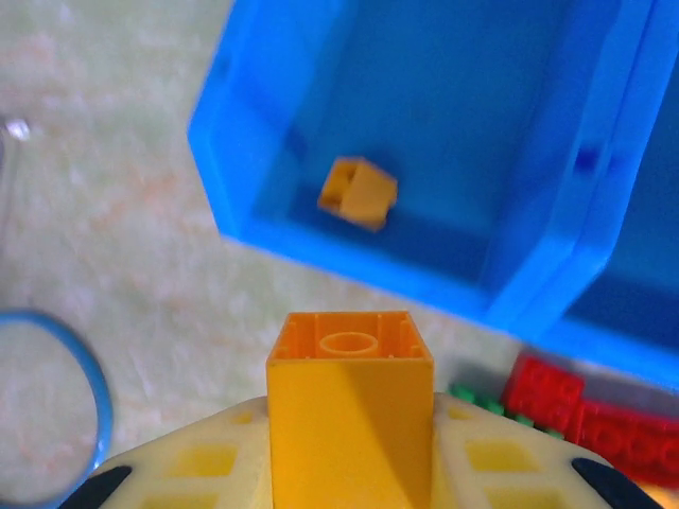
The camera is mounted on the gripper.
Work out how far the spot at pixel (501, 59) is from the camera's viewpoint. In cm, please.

25.4 centimeters

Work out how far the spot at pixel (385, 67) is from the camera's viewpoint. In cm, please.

26.7 centimeters

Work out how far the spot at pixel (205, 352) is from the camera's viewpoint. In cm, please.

27.4 centimeters

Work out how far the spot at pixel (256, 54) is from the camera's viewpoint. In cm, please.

17.8 centimeters

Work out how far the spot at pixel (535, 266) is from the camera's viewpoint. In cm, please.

15.1 centimeters

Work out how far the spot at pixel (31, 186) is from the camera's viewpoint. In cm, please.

30.8 centimeters

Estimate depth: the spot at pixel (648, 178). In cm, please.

23.5 centimeters

